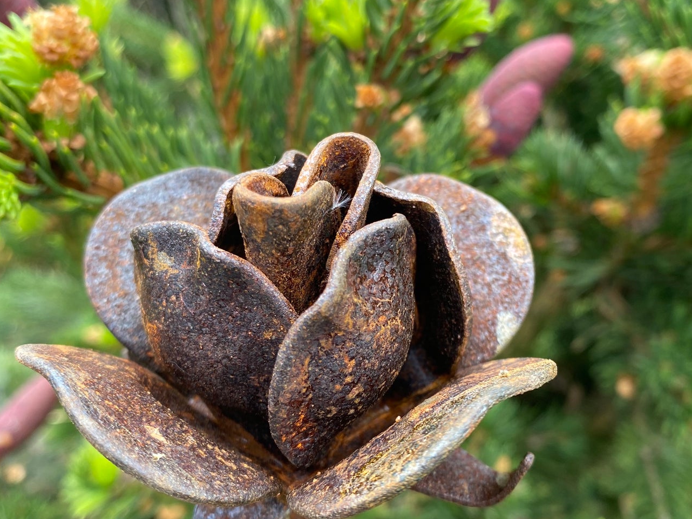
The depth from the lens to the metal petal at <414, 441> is 4.9 inches.
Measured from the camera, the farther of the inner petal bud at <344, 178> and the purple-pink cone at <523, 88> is the purple-pink cone.
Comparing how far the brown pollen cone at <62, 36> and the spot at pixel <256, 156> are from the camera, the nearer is the brown pollen cone at <62, 36>.
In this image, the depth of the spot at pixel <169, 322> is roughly 5.8 inches.
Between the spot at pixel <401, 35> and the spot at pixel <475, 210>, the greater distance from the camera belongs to the spot at pixel <401, 35>.
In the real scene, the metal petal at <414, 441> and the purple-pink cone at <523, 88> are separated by 6.4 inches, point to point.
